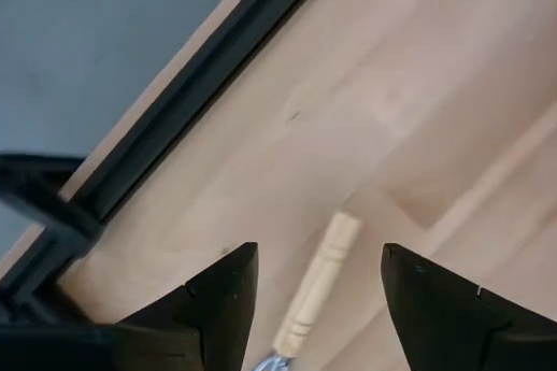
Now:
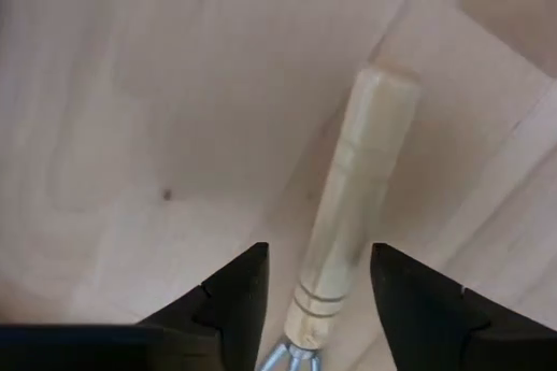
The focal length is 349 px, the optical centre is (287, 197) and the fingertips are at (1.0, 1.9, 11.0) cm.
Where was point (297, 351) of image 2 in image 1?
[277, 358]
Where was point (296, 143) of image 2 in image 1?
[297, 239]
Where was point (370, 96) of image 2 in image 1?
[337, 224]
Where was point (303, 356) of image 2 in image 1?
[280, 363]
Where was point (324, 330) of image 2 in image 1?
[297, 345]
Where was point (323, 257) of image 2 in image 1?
[303, 300]
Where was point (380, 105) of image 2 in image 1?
[342, 227]
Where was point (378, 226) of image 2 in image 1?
[335, 290]
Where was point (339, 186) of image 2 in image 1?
[318, 262]
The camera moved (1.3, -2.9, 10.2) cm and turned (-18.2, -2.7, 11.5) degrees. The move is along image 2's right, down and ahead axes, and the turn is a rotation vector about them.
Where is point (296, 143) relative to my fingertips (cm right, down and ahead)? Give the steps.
In image 1: (297, 239)
Lens distortion: small, but there's too little parallax to triangulate reliably
Estimated depth ≈ 11.0 cm
Right of the camera = (x - centre x) × depth / focal length = (296 - 287) × 11.0 / 349 = 0.3 cm
Down from the camera = (y - centre y) × depth / focal length = (143 - 197) × 11.0 / 349 = -1.7 cm
Offset = (right, down, depth) - fingertips = (0.3, -1.7, 11.0) - (1.0, 1.9, 11.0) = (-0.7, -3.6, 0.0) cm
Would closing now pinch that exact spot? no
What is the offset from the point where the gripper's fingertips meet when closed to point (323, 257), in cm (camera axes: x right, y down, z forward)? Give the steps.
In image 1: (303, 300)
Lens distortion: small
Corrected for the turn = (303, 300) rotated by (18.2, 2.7, -11.5) degrees = (327, 181)
Parallax in y = 181 - 257 = -76 px
Pixels from centre = 181 - 197 = -16 px
Depth = (focal length × move down - pixels from centre × move ahead) / parallax = (349 × (-2.9) - (-16) × 10.2) / (-76) = (-1012.1 - (-163.2)) / (-76) = -848.9 / (-76) = 11.2 cm
Right of the camera = (x - centre x) × depth / focal length = (323 - 287) × 11.2 / 349 = 1.2 cm
Down from the camera = (y - centre y) × depth / focal length = (257 - 197) × 11.2 / 349 = 1.9 cm
Offset = (right, down, depth) - fingertips = (1.2, 1.9, 11.2) - (1.0, 1.9, 11.0) = (0.2, 0.0, 0.2) cm
Would closing now pinch that exact spot? yes
